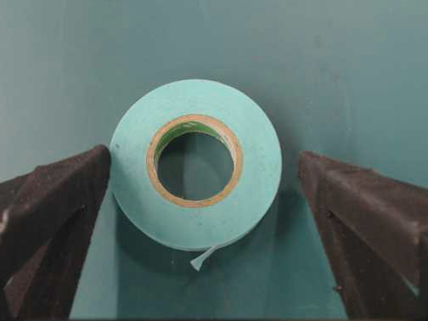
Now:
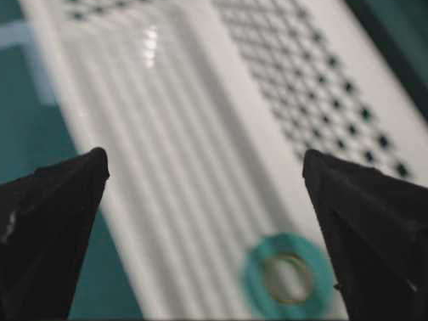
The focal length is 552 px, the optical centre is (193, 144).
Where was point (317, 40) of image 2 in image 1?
out of view
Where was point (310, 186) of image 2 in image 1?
on the gripper
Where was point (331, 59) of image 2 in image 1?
out of view
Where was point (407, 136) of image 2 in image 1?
out of view
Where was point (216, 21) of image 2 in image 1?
out of view
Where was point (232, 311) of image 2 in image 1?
out of view
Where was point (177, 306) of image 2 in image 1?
out of view
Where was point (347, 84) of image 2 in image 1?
out of view
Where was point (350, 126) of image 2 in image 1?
out of view
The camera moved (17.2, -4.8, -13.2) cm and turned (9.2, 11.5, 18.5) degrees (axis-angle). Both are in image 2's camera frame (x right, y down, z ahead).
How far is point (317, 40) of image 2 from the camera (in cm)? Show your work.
In image 1: out of view, so can't triangulate
Estimated depth: about 28.0 cm
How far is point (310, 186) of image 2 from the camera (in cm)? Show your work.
In image 1: it moves with the camera, so can't triangulate
Estimated depth: about 15.2 cm
